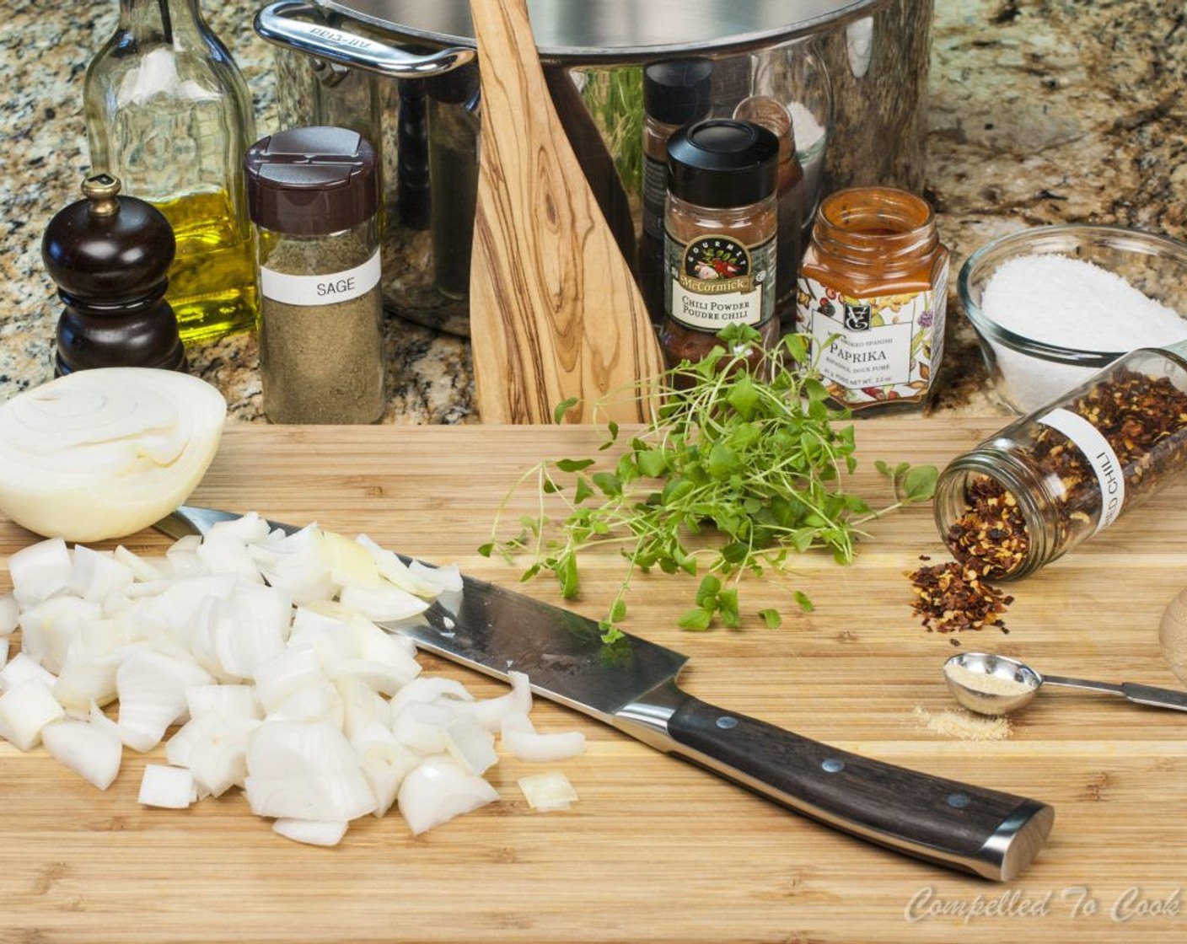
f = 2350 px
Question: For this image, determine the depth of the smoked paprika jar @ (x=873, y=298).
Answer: The smoked paprika jar @ (x=873, y=298) sits about 915 millimeters away.

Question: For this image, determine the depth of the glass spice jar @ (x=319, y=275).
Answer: The glass spice jar @ (x=319, y=275) sits about 918 millimeters away.

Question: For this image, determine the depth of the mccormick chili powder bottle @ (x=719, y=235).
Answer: The mccormick chili powder bottle @ (x=719, y=235) sits about 899 millimeters away.

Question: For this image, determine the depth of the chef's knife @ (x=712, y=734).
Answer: The chef's knife @ (x=712, y=734) sits about 776 millimeters away.

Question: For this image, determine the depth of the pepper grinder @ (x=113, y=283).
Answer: The pepper grinder @ (x=113, y=283) sits about 914 millimeters away.

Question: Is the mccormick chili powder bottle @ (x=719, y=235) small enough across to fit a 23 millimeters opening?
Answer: no

